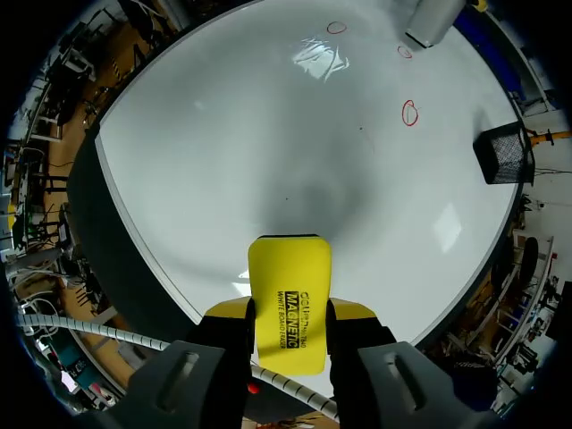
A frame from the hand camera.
Point column 323, row 197 is at a depth of 171 mm.
From the lens, the eraser seen at column 290, row 304 is about 96 mm away.
How much farther point column 225, row 132 is than point column 231, row 301 from the camera: 70 mm.
Judging by eye, point column 427, row 310 is 185 mm from the camera.
Between point column 283, row 204 and point column 258, row 257, the greater distance from the camera belongs to point column 283, row 204.
Seen from the camera, point column 388, row 172 lies at a depth of 170 mm.
Straight-line distance, the eraser seen at column 290, row 304 to point column 388, row 172: 156 mm.
